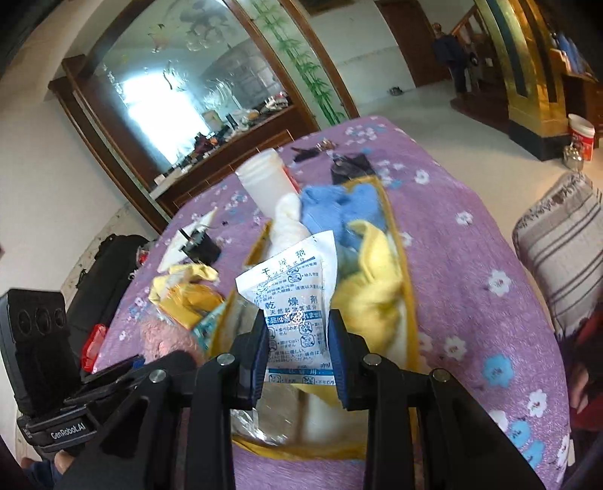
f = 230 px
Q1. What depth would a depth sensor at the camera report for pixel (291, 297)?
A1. 118 mm

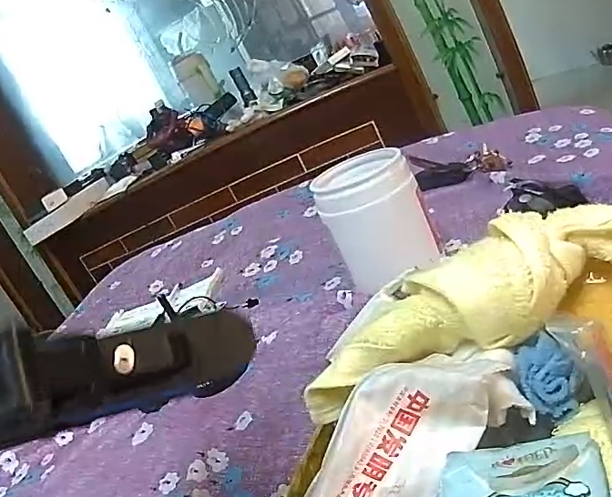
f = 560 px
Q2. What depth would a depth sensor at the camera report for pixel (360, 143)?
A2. 1404 mm

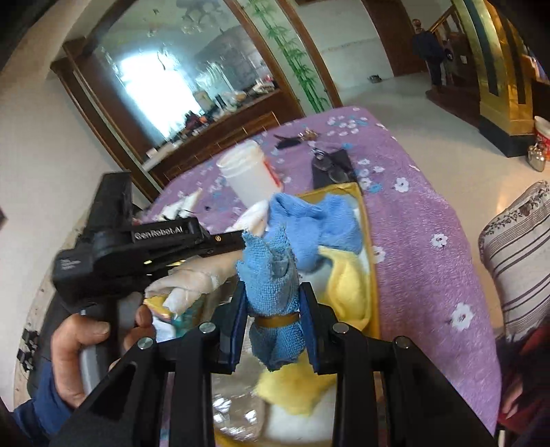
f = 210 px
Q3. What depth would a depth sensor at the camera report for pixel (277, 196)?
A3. 264 mm

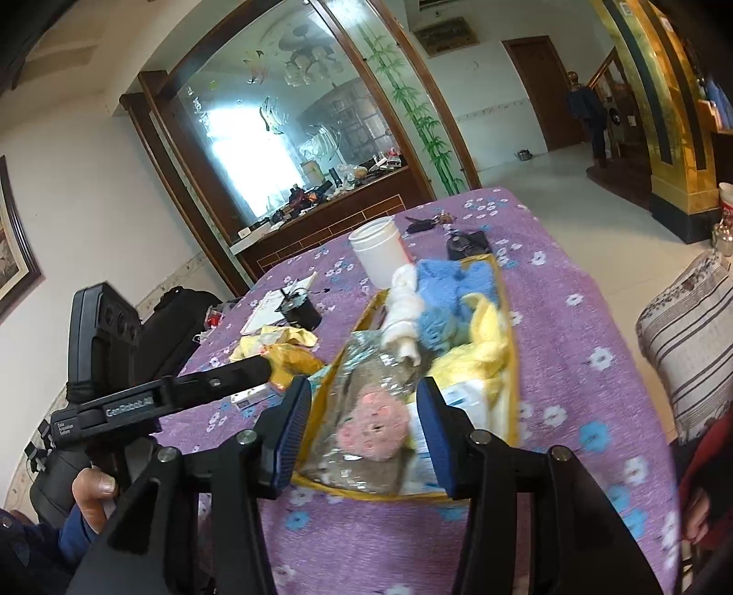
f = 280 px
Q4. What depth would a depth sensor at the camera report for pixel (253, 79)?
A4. 1159 mm

